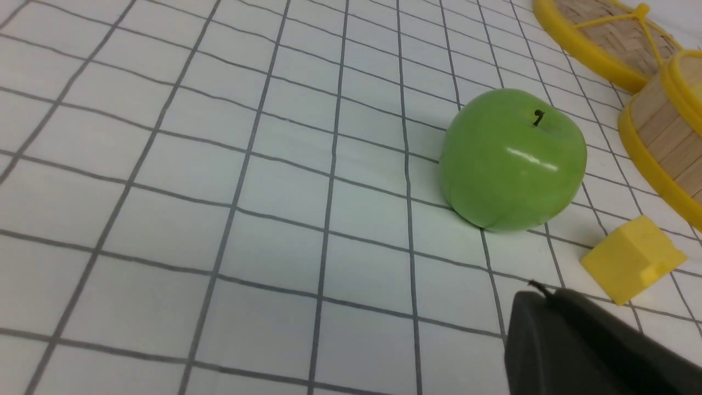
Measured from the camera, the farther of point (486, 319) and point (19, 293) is point (486, 319).
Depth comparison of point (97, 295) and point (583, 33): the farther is point (583, 33).
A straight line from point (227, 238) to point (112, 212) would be 0.049 metres long.
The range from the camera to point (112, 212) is 0.212 metres.
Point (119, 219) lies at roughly 0.211 metres from the camera.
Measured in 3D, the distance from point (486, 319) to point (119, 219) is 0.177 metres.
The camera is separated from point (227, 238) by 0.224 metres.
